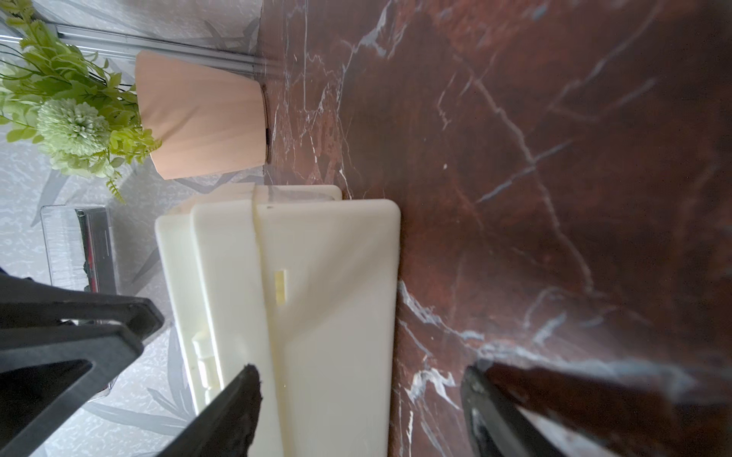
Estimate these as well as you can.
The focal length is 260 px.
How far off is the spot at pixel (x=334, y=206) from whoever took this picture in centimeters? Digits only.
11.0
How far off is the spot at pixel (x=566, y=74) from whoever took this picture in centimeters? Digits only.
6.0
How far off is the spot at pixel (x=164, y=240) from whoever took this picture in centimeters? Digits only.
10.8
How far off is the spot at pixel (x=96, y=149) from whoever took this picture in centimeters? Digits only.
35.6
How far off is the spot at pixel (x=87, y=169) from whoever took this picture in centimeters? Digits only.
37.8
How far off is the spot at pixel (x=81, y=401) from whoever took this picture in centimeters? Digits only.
10.5
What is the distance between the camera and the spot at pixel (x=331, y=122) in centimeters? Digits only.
19.6
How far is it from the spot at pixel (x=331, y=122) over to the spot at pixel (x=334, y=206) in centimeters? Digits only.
10.9
